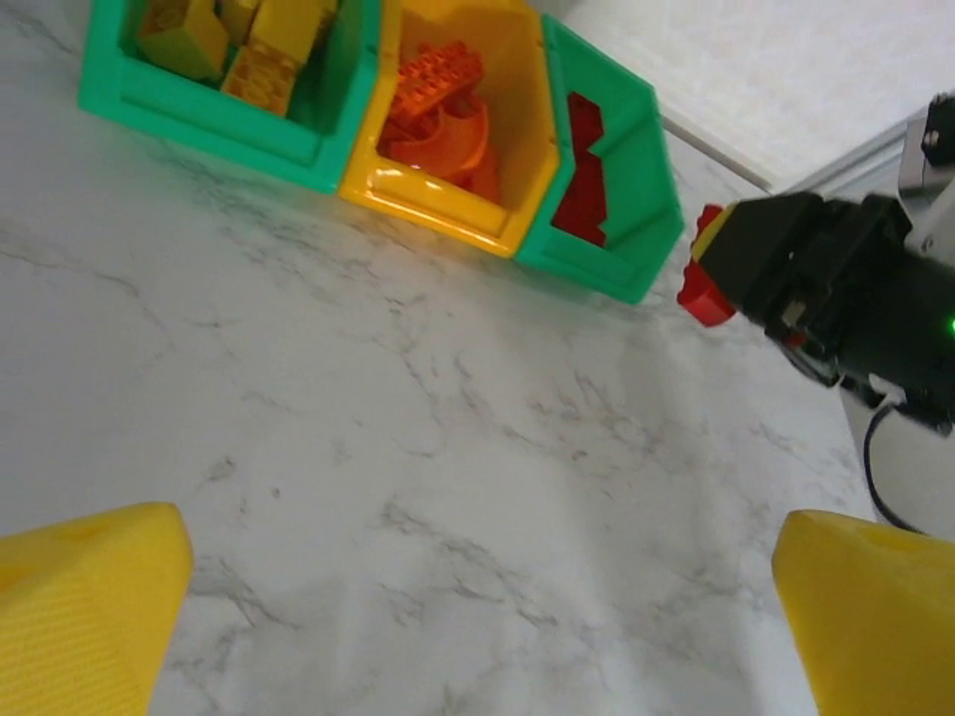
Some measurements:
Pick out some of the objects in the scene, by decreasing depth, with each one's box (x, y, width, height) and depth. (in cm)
green plastic bin: [515, 16, 168, 287], 44.2 cm
yellow plastic bin: [339, 0, 221, 257], 41.3 cm
orange toy block: [460, 148, 41, 56], 38.2 cm
orange toy block: [389, 42, 94, 85], 38.2 cm
orange toy block: [389, 97, 100, 86], 37.5 cm
yellow toy block: [221, 45, 76, 71], 32.1 cm
yellow toy block: [137, 0, 91, 81], 30.2 cm
green plastic bin: [79, 0, 309, 192], 30.1 cm
yellow toy block: [691, 204, 45, 57], 29.1 cm

